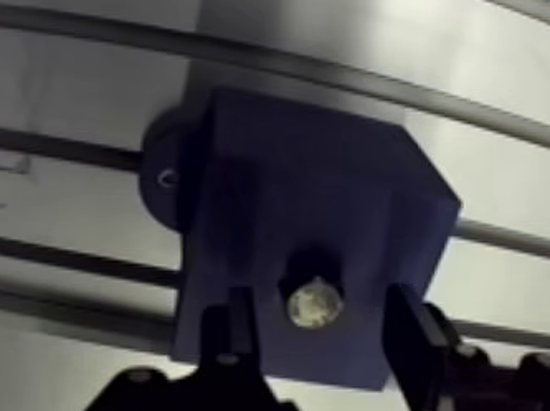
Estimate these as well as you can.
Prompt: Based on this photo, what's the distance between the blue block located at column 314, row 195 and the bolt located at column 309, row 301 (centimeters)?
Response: 3.0

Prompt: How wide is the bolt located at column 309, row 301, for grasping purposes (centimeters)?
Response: 1.6

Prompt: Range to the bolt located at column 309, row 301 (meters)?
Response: 0.179

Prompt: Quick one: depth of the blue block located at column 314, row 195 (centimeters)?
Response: 17.3

